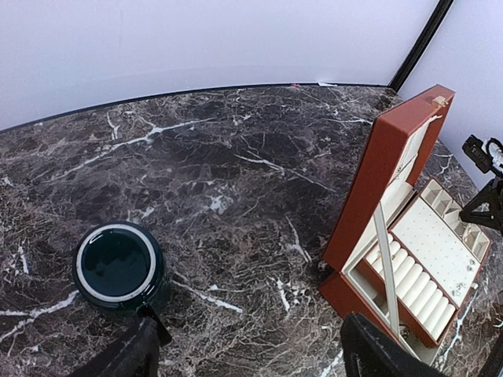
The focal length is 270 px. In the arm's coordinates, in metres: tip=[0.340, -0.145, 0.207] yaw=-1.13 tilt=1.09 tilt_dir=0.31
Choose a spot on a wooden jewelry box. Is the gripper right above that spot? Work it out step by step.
Wooden jewelry box: pixel (401, 229)
Going straight down, the gripper lands at: (205, 353)
Gap right in the image ≈ 0.241 m
Gap up in the image ≈ 0.136 m
Image right, in the arm's axes = (cos(yaw), sin(yaw)) = (cos(-1.13), sin(-1.13)) = (0.427, -0.904)
Image up, in the arm's axes = (-sin(yaw), cos(yaw)) = (0.904, 0.427)
Move = gap right × image right + gap up × image up = 0.241 × (0.427, -0.904) + 0.136 × (0.904, 0.427) = (0.226, -0.160) m
New position = tip + move = (0.340, -0.145) + (0.226, -0.160) = (0.566, -0.305) m
Distance to move = √(0.226² + (-0.160)²) = 0.277 m
Lined up (within 0.02 m)? 0.277 ≥ 0.02, so no
